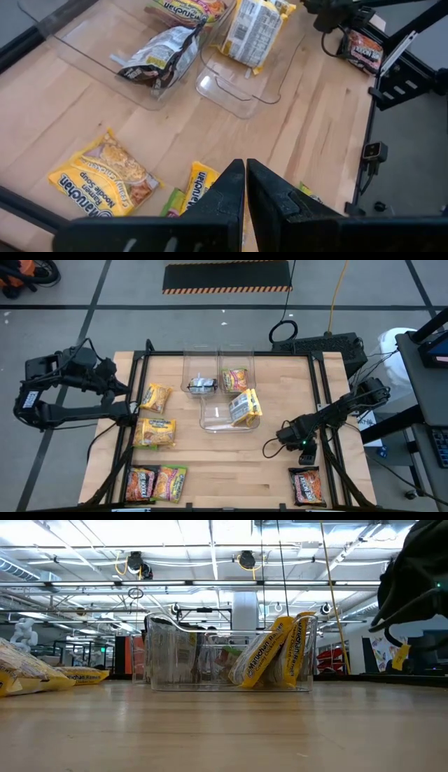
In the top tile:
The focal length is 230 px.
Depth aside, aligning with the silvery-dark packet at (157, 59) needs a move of 0.12 metres to the left and 0.03 metres up.
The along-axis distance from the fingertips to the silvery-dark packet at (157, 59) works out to 0.29 metres.
